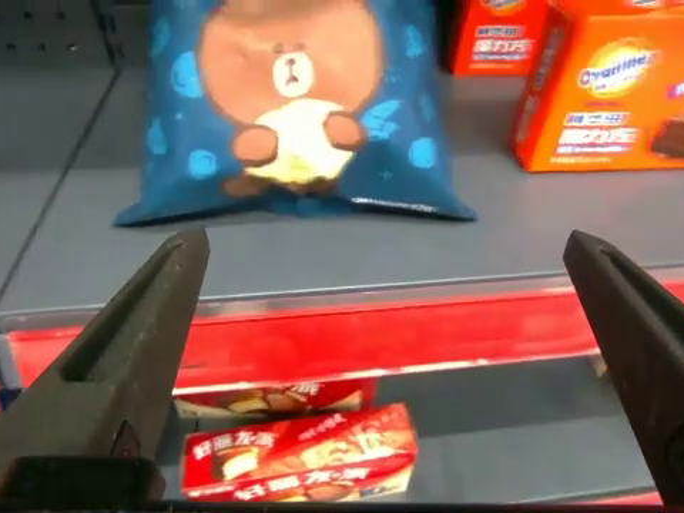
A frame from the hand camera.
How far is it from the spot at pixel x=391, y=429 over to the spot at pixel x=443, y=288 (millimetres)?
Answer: Around 340 millimetres, point to point.
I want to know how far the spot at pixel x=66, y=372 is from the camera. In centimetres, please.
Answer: Looks like 7.8 centimetres.
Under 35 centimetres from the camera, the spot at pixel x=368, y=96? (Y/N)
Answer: Y
